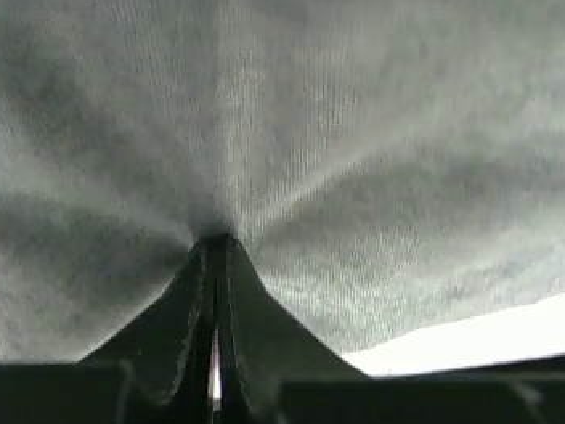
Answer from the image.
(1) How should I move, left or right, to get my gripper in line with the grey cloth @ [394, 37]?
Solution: right
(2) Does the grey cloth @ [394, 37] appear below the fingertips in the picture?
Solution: no
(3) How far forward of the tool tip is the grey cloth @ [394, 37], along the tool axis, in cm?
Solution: 1.0 cm
